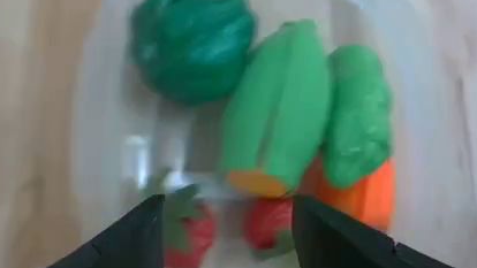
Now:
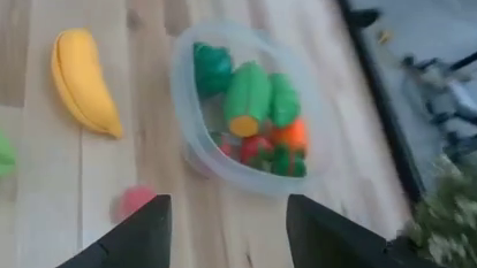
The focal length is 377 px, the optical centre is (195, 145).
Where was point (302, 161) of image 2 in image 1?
hidden
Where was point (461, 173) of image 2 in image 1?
out of view
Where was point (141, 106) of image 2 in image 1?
[42, 123]
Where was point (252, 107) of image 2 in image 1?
[276, 149]
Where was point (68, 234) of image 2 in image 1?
out of view
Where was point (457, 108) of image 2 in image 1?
out of view
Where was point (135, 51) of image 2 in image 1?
out of view
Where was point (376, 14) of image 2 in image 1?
out of view
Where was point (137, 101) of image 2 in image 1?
[35, 113]
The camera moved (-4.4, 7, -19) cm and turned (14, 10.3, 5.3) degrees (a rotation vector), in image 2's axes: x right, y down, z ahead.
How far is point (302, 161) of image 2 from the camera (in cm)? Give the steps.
Same point in image 1: hidden, so can't triangulate
Depth ≈ 35.6 cm
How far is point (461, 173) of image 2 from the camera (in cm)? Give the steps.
Same point in image 1: out of view, so can't triangulate
Depth ≈ 29.7 cm
